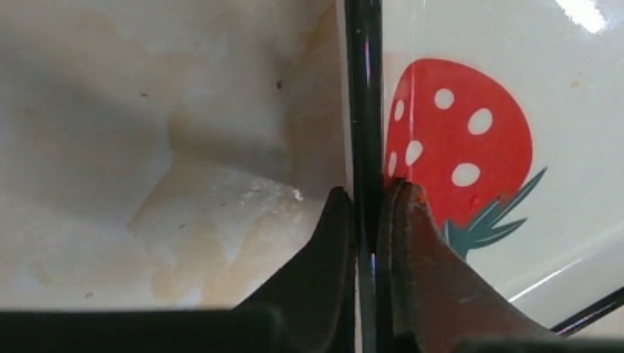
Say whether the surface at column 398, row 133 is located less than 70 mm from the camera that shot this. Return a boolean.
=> false
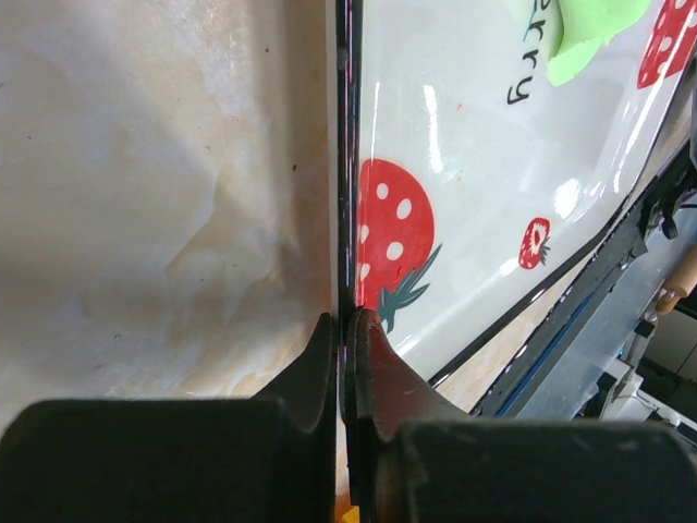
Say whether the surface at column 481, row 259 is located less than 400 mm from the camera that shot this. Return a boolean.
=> true
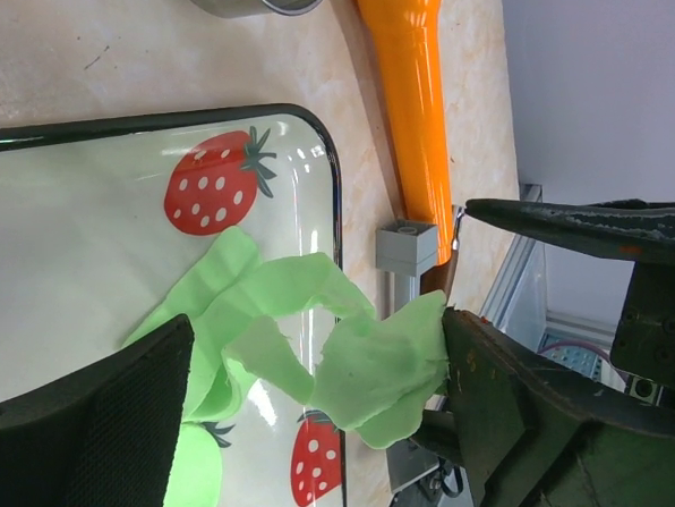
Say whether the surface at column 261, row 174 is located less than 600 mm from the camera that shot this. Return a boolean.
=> true
